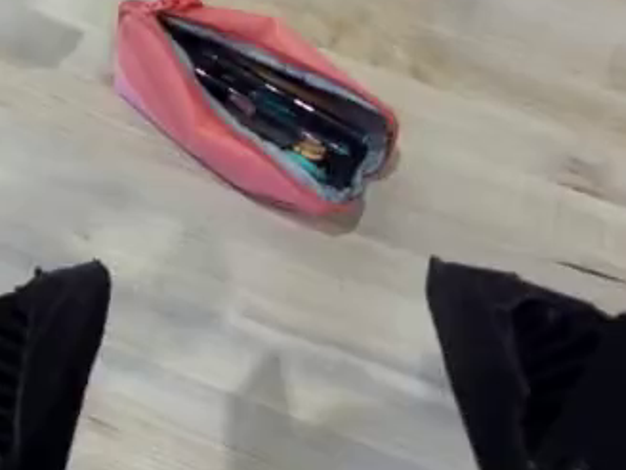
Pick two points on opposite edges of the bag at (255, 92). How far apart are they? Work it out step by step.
Real size ~ 11.7 cm
Edge pixels: (196, 162), (300, 40)
Size in the image = sqrt((300 - 196)**2 + (162 - 40)**2) = 160 px
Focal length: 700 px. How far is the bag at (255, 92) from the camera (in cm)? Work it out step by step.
Depth = focal length * real size / size in the image = 700 * 11.7 / 160 = 51.2 cm
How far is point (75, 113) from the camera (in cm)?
56.3
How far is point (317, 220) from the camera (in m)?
0.541
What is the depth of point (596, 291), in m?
0.526
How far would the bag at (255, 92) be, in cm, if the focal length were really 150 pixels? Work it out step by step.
Depth = focal length * real size / size in the image = 150 * 11.7 / 160 = 11.0 cm
